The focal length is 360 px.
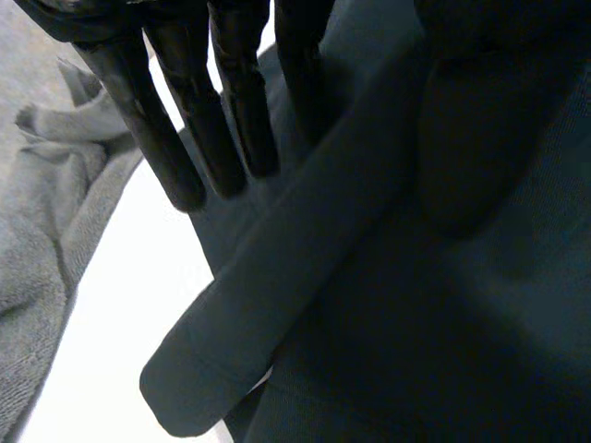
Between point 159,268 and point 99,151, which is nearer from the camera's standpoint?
point 159,268

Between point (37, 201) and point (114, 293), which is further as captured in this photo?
point (37, 201)

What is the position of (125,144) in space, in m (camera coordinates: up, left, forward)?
(0.083, 0.177, 0.373)

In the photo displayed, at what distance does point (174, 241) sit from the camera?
10.64 inches

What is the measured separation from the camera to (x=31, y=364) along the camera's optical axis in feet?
0.836

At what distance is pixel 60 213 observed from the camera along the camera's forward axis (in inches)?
13.42

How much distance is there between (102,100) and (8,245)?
149 millimetres

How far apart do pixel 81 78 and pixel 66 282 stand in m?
0.183

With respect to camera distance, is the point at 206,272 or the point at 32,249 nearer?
the point at 206,272

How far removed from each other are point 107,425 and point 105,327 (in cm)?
7.1

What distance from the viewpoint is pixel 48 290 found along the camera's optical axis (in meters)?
0.269

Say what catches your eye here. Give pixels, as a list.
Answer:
- garment (278, 276)

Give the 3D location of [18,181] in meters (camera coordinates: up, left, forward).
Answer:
(0.040, 0.259, 0.336)

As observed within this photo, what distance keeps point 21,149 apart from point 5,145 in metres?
0.214

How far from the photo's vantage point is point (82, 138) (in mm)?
361

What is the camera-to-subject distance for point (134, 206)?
13.03 inches

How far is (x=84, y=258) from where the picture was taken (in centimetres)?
31.3

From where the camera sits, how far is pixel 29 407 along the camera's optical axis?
0.814ft
